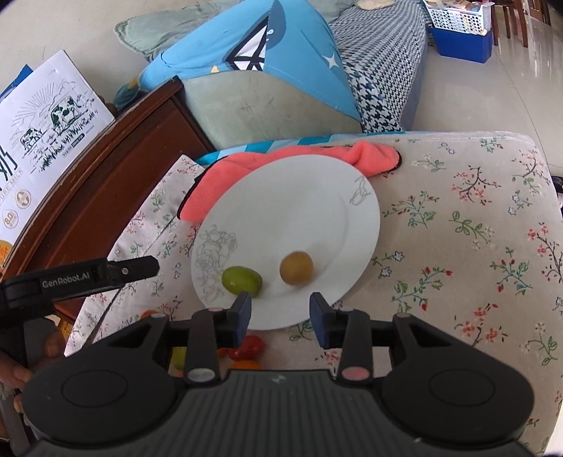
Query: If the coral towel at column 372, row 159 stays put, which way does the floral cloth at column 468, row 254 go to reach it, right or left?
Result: left
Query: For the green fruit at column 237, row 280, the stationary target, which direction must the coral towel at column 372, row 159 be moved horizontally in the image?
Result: left
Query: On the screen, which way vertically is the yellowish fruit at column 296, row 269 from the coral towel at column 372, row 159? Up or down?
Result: down
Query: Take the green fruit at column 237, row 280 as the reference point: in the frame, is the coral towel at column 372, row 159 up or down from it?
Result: up
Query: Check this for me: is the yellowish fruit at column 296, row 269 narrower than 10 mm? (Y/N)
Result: N
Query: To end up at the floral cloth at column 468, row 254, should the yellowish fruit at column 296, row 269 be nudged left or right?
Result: right
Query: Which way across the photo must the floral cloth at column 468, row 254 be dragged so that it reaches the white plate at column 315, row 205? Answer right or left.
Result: left
